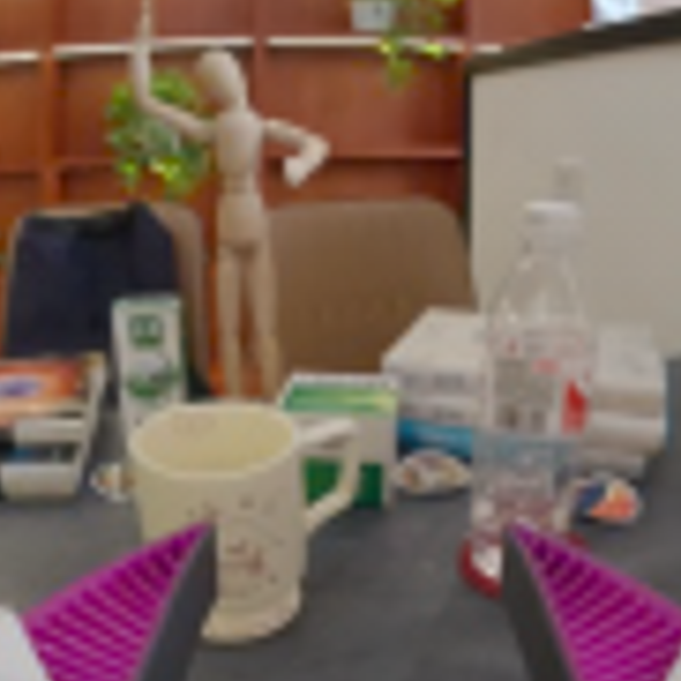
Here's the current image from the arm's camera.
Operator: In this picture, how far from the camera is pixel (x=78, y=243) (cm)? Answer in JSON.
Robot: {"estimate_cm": 108.4}
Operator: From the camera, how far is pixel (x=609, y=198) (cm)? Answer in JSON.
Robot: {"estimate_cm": 87.8}
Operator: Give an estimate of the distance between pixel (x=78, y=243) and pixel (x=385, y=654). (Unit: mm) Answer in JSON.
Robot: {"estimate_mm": 962}
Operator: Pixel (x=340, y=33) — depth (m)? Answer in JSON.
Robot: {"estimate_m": 2.336}
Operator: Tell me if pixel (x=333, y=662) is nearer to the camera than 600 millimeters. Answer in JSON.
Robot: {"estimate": true}
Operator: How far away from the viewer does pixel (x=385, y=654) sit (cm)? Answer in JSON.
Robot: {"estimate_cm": 32.4}
